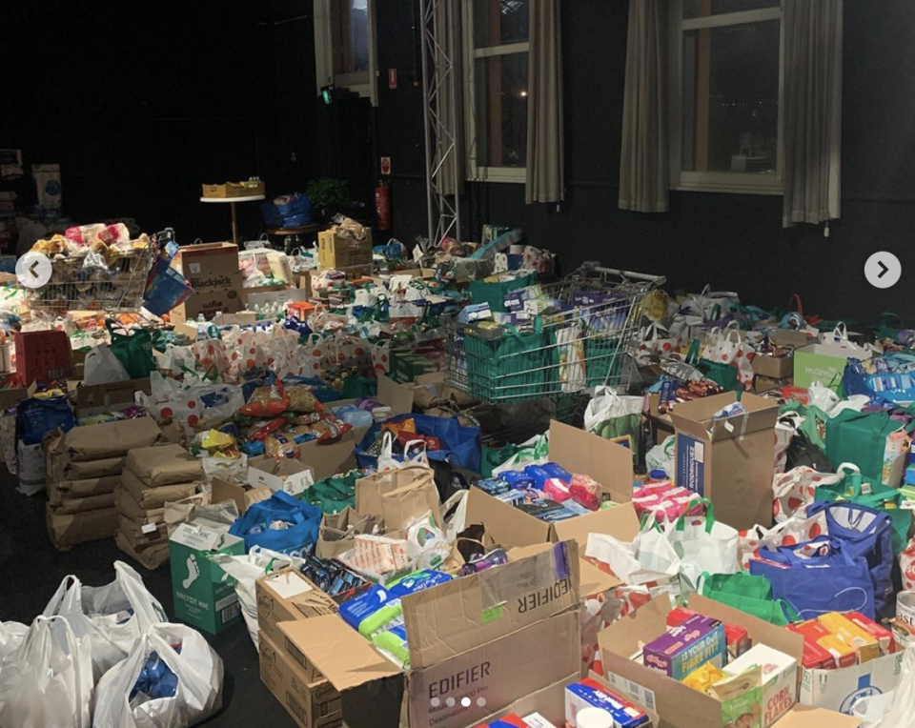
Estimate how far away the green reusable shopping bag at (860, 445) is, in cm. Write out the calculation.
Opposite edges: (824, 445), (906, 445)
Real size ≈ 32.9 cm
Size in the image = 906 - 824 = 82 px
Focal length ≈ 930 px
Depth = focal length · real size / size in the image = 930 · 32.9 / 82 = 373.1 cm
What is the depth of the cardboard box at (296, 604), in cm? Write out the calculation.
Opposite edges: (258, 626), (331, 598)
Real size ≈ 23.2 cm
Size in the image = √((331 - 258)² + (626 - 598)²) = 78 px
Depth = focal length · real size / size in the image = 930 · 23.2 / 78 = 276.6 cm
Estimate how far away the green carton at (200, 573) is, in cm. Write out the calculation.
Opposite edges: (207, 526), (207, 633)
Real size ≈ 36.4 cm
Size in the image = 633 - 526 = 107 px
Depth = focal length · real size / size in the image = 930 · 36.4 / 107 = 316.4 cm
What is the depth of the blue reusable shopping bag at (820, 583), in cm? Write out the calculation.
Opposite edges: (749, 572), (870, 573)
Real size ≈ 34.8 cm
Size in the image = √((870 - 749)² + (573 - 572)²) = 121 px
Depth = focal length · real size / size in the image = 930 · 34.8 / 121 = 267.5 cm
